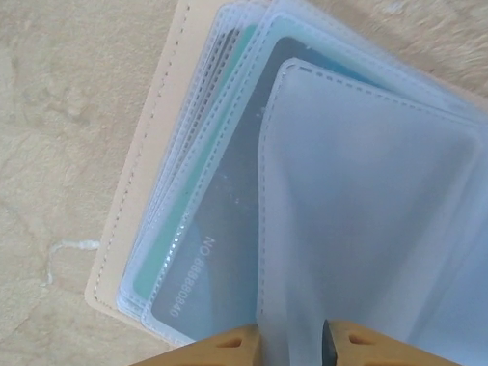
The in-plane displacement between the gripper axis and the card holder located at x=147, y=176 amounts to 1.8 inches left and 1.1 inches up.
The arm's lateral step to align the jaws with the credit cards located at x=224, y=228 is 0.8 inches left.
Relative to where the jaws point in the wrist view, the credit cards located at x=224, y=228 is 0.6 inches up.
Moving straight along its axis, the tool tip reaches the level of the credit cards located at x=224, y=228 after 1.0 inches.
